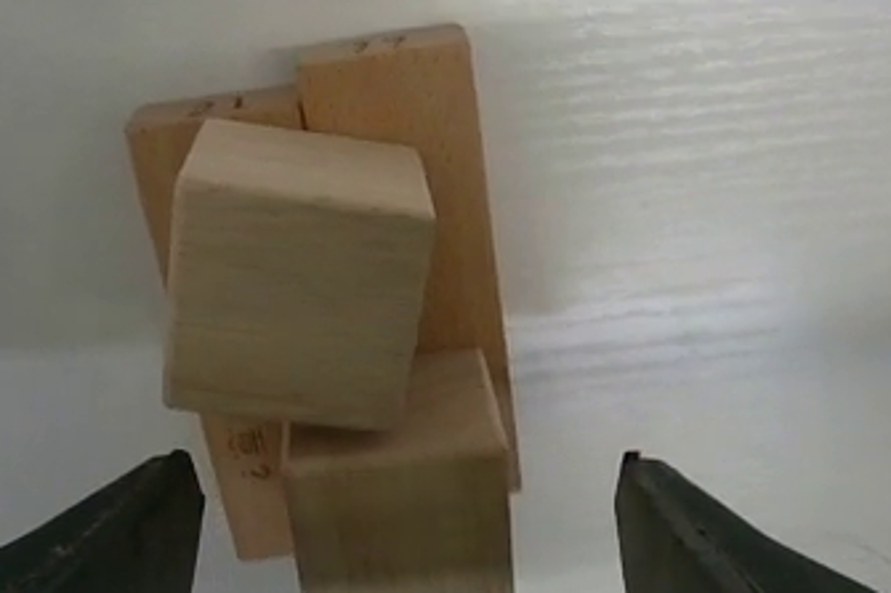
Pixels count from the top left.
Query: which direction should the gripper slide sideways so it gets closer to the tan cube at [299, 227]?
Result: left
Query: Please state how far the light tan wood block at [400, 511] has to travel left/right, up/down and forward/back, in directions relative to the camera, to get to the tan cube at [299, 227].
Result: left 0.4 inches; up 1.4 inches; back 0.7 inches
